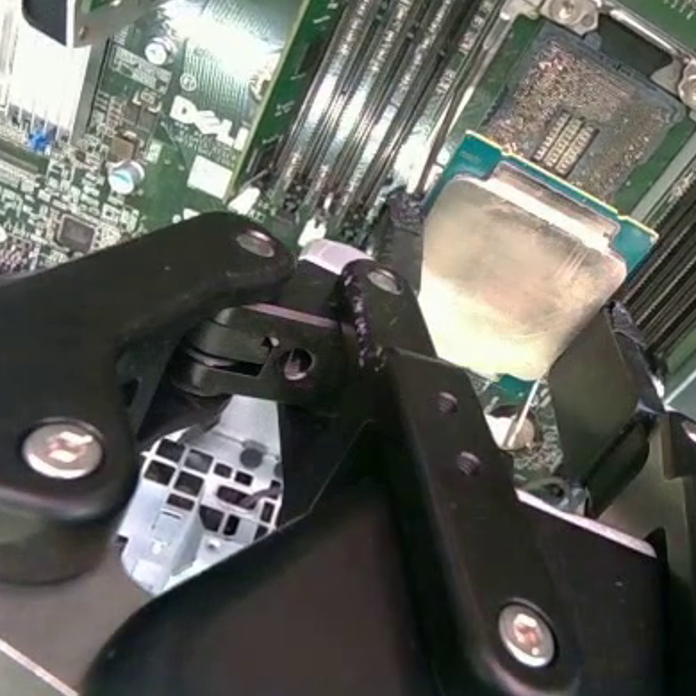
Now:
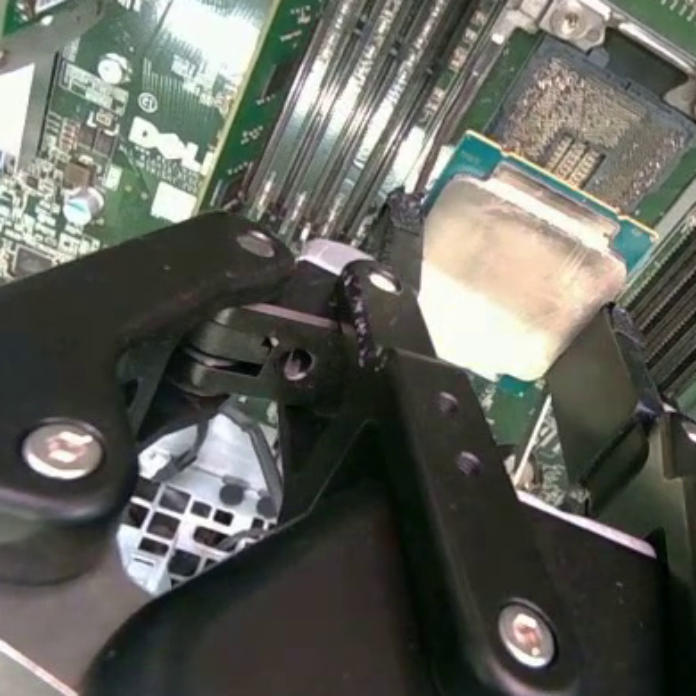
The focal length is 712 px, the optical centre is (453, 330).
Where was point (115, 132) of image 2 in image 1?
[157, 110]
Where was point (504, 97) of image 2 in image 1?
[508, 77]
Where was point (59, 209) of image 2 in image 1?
[104, 180]
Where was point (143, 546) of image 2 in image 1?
[171, 501]
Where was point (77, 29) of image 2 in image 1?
[133, 14]
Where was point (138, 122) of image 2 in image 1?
[178, 100]
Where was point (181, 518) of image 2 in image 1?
[204, 477]
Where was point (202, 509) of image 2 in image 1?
[224, 470]
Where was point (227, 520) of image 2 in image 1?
[247, 481]
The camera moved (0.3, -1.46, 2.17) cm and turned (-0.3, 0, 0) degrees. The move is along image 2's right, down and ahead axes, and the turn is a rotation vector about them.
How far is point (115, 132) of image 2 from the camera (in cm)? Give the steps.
Same point in image 1: (157, 110)
Lens distortion: small
With the camera's turn undone = (157, 110) rotated by (0.3, 0, 0) degrees = (157, 106)
Parallax in x = 157 - 115 = 42 px
Pixels from centre = 157 - 453 = -296 px
Depth = (focal length * move right - pixels from centre * move ahead) / parallax = (712 * 0.3 - (-296) * 2.17) / 42 = (213.6 - (-642.32)) / 42 = 855.92 / 42 = 20.4 cm
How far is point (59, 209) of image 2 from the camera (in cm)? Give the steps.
Same point in image 1: (104, 180)
Lens distortion: small
With the camera's turn undone = (104, 180) rotated by (0.3, 0, 0) degrees = (104, 176)
Parallax in x = 104 - 59 = 45 px
Pixels from centre = 104 - 453 = -349 px
Depth = (focal length * move right - pixels from centre * move ahead) / parallax = (712 * 0.3 - (-349) * 2.17) / 45 = (213.6 - (-757.33)) / 45 = 970.93 / 45 = 21.6 cm
